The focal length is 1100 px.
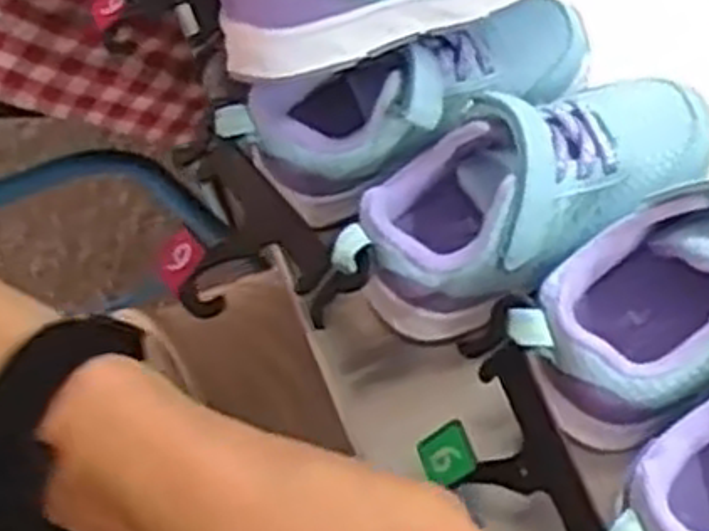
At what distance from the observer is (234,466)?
1.017 feet

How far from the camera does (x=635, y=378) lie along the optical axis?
37.3 centimetres

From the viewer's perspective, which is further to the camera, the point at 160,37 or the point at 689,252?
the point at 160,37

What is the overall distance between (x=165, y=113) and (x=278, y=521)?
0.557 metres

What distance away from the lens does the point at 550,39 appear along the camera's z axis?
459 mm

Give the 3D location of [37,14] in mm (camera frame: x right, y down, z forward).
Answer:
(-211, -169, 746)

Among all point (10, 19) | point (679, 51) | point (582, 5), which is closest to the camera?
point (582, 5)

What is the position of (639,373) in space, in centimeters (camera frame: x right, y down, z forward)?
(9.7, 3.7, 37.3)

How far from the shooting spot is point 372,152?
0.444 metres

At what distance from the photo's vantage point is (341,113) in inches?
18.80

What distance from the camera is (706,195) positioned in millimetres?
376

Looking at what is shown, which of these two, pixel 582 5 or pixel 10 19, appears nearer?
pixel 582 5

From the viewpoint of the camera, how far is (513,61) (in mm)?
452

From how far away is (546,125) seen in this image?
413mm

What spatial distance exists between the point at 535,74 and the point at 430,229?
3.14 inches

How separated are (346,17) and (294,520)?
0.629ft

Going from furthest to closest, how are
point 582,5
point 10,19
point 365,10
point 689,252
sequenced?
1. point 10,19
2. point 582,5
3. point 365,10
4. point 689,252

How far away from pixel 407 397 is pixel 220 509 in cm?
20.5

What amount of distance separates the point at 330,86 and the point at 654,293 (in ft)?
0.532

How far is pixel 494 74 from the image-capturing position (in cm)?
44.9

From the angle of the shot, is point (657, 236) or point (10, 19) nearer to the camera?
point (657, 236)

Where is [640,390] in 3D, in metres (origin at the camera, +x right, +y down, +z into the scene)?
(0.099, 0.043, 0.376)

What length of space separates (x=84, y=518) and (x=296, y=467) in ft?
0.215
